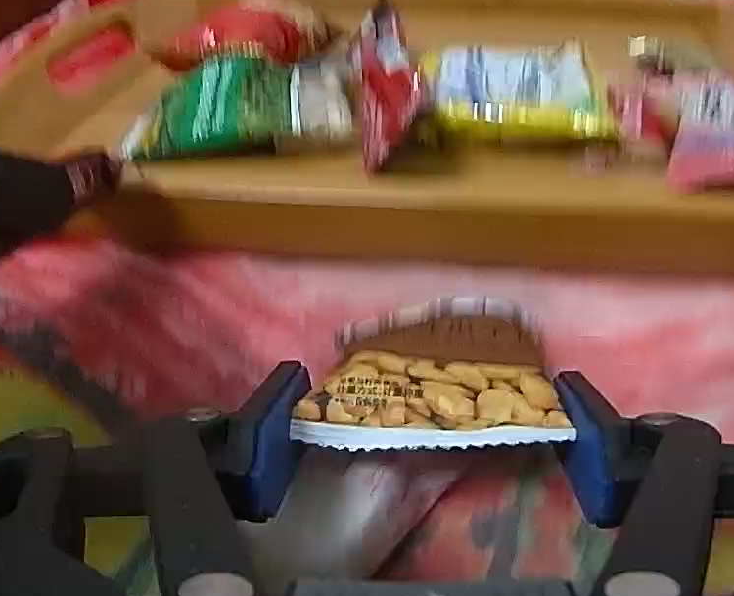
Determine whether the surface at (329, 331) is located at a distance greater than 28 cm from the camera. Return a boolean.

false

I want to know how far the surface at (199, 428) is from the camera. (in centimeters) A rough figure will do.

10

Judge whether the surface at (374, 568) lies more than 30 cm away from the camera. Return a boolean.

false

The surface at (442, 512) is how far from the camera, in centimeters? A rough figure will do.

16

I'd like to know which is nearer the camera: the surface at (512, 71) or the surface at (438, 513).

surface at (438, 513)

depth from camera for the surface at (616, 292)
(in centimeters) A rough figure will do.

21

